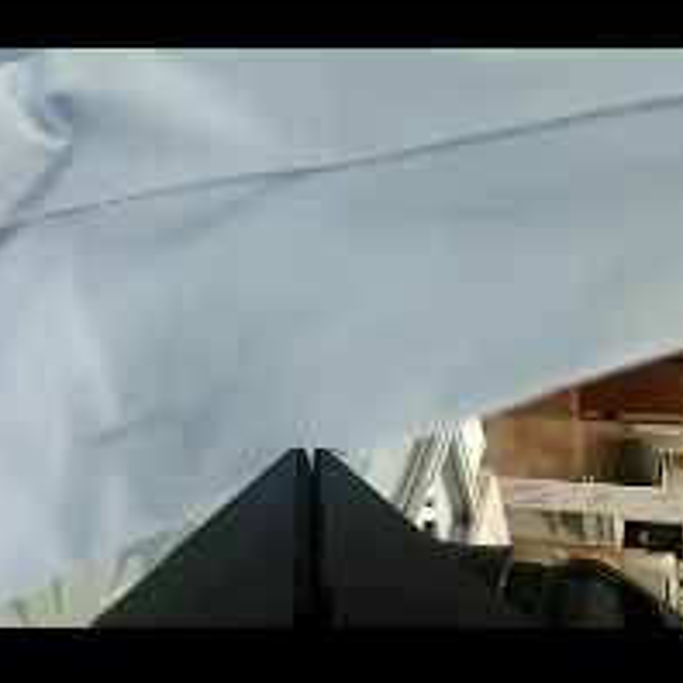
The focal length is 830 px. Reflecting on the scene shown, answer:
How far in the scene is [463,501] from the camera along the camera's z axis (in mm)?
706

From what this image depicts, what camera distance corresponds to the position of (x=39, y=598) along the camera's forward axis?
0.279 meters

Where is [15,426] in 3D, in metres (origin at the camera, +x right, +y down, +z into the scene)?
(-0.108, 0.028, 0.272)

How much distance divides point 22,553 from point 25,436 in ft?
0.128

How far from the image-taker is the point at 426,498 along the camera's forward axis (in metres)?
0.609

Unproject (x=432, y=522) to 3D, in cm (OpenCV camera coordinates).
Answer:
(7.0, 13.9, 63.4)

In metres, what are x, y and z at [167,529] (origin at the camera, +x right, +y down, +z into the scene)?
(-0.071, 0.077, 0.335)

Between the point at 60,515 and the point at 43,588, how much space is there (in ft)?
0.082

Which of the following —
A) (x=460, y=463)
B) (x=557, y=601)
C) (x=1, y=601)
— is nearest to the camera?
(x=1, y=601)

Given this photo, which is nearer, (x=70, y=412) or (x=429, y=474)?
(x=70, y=412)

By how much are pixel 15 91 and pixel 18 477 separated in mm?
128

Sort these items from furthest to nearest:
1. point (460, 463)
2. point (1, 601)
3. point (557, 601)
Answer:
point (460, 463)
point (557, 601)
point (1, 601)

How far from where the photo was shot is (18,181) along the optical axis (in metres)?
0.274

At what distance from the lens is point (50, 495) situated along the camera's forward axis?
0.285 metres

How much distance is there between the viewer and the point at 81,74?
11.73 inches

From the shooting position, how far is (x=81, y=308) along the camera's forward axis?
0.300 metres

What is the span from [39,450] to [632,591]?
1.267ft

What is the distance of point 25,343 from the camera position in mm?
276

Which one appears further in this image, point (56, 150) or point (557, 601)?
point (557, 601)

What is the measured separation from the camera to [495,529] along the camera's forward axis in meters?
0.822

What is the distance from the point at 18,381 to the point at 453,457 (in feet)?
1.496

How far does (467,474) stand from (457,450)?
0.034 m
